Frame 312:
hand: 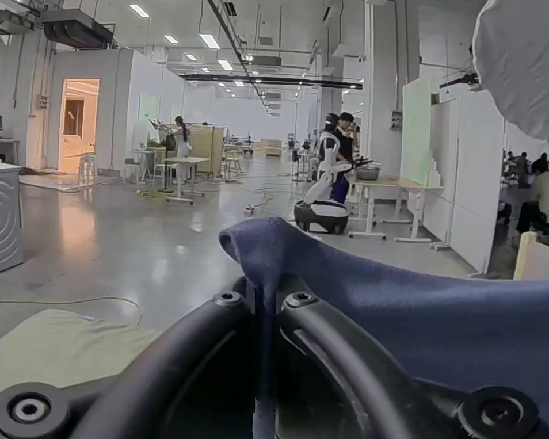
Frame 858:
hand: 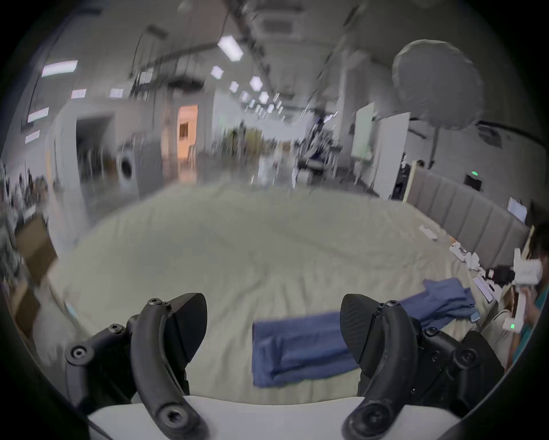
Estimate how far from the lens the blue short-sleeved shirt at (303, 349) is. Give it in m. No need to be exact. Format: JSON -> {"value_m": 0.2}
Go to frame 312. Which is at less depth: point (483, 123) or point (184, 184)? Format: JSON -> {"value": "point (483, 123)"}
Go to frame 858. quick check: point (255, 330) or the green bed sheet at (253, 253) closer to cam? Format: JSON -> {"value": "point (255, 330)"}
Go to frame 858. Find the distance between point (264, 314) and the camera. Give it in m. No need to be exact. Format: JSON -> {"value_m": 0.3}
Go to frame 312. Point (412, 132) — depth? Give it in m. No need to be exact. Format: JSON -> {"value_m": 4.2}
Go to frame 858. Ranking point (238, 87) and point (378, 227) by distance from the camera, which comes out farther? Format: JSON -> {"value": "point (238, 87)"}
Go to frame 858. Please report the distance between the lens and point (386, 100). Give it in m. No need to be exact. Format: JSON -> {"value_m": 4.3}
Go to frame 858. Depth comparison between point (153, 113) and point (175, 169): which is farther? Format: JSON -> {"value": "point (153, 113)"}
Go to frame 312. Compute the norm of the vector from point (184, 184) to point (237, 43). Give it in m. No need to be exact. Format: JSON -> {"value_m": 3.7}
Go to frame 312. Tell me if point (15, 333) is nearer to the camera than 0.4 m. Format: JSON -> {"value": false}
